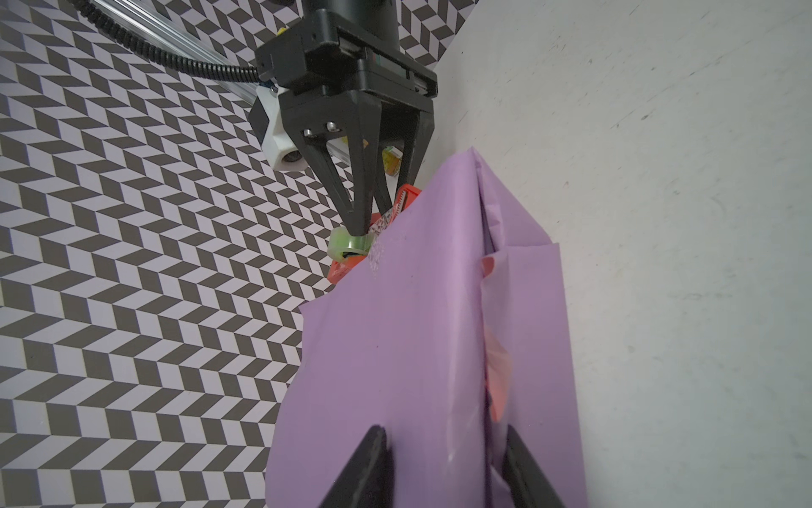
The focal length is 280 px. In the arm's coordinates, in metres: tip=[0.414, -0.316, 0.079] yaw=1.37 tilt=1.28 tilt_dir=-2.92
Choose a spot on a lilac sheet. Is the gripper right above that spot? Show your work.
Lilac sheet: pixel (393, 367)
Spot straight below the gripper: (424, 431)
Gap right in the picture: about -0.015 m
Gap up in the picture: about 0.023 m
Picture right, in the arm's axes = (cos(yaw), sin(yaw)) = (cos(1.37), sin(1.37)) = (0.199, 0.980)
Picture up, in the arm's axes = (-sin(yaw), cos(yaw)) = (-0.980, 0.199)
Move = gap right * picture right + gap up * picture up = -0.015 * (0.199, 0.980) + 0.023 * (-0.980, 0.199) = (-0.026, -0.010) m
Goal = tip + move = (0.414, -0.316) + (-0.026, -0.010) = (0.388, -0.326) m
Length of the move = sqrt((-0.026)^2 + (-0.010)^2) = 0.028 m
Lined up (within 0.02 m)? 0.028 >= 0.02, so no
